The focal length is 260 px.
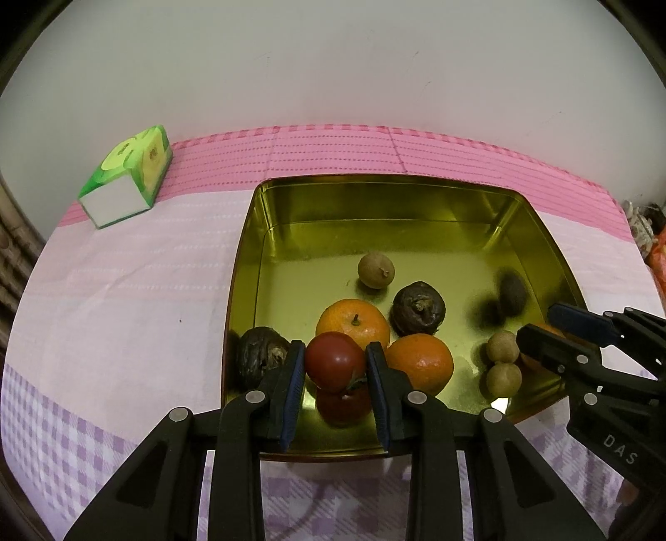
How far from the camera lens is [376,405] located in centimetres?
8.5

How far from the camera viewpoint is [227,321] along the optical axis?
0.369 ft

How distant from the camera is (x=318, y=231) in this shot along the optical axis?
0.691ft

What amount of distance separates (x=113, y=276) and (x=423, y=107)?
1.473ft

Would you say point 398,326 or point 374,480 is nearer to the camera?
point 374,480

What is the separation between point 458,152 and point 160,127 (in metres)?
0.431

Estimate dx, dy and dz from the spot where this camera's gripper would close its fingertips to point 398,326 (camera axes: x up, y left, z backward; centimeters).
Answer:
(0.4, -4.4, -3.5)

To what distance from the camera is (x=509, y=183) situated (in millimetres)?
274

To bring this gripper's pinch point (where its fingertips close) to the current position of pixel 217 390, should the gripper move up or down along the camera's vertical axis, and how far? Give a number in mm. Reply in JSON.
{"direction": "down", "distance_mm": 35}

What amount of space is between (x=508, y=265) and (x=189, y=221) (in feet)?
1.016

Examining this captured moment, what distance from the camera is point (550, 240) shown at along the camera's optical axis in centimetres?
15.3

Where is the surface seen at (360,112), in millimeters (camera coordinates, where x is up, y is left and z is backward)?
(245, -40, -314)

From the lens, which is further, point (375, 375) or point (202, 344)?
point (202, 344)

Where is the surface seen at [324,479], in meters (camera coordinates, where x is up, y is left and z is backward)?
(-0.113, 0.005, -0.114)

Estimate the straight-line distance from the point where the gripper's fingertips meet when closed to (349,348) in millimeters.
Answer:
25

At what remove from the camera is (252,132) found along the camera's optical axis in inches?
12.45

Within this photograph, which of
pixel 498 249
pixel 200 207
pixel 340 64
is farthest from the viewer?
pixel 340 64

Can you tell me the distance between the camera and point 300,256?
198 mm

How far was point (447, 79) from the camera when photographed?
0.255m

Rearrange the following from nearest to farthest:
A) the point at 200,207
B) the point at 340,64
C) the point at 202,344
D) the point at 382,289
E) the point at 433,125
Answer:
the point at 202,344
the point at 382,289
the point at 200,207
the point at 340,64
the point at 433,125

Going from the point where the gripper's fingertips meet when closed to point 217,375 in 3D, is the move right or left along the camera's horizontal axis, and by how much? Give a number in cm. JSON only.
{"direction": "left", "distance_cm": 7.4}

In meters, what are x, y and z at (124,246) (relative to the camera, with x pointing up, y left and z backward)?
(0.037, 0.223, -0.206)

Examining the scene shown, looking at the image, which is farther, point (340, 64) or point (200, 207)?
point (340, 64)

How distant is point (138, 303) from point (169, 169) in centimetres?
22.3

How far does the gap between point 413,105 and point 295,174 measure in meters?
0.216

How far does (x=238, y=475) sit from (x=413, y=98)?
0.420 meters

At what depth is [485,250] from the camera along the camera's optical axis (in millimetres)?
205
